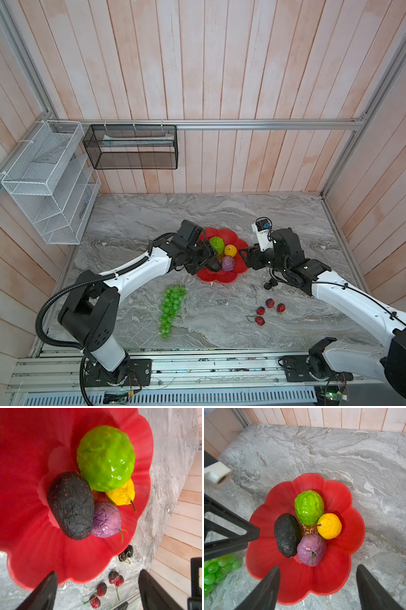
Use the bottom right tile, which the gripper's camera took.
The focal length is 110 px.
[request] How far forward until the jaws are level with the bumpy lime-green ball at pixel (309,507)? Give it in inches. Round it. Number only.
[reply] 6
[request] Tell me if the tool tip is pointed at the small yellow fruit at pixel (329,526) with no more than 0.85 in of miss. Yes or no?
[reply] no
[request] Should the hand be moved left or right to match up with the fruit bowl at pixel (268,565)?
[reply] left
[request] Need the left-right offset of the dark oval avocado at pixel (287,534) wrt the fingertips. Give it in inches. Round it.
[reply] left: 2
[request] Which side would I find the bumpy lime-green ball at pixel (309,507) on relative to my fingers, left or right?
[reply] left
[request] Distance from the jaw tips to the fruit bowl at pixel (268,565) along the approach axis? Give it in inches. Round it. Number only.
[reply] 4
